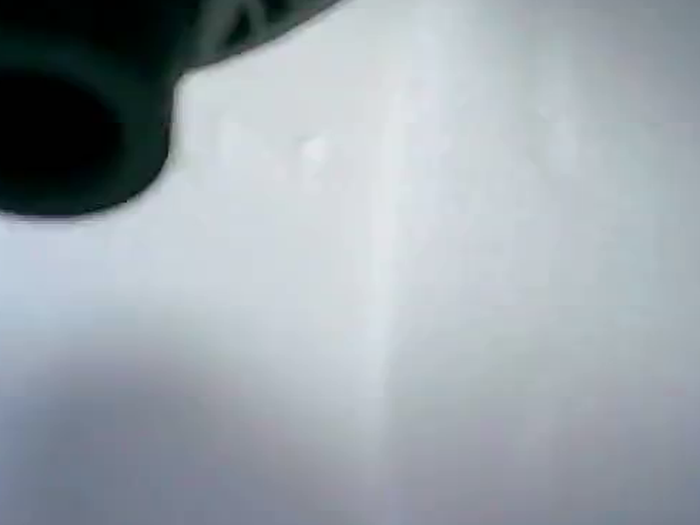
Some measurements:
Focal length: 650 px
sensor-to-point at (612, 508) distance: 8.5 inches
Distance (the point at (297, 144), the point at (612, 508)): 6.3 inches
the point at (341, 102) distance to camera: 6.6 inches
